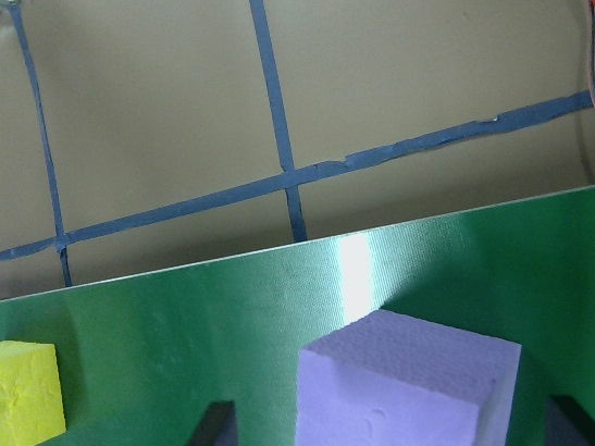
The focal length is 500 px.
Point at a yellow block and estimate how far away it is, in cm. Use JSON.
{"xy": [33, 418], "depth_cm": 30.3}
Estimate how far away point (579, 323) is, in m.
0.181
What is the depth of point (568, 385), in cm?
18.4
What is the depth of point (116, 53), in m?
0.395
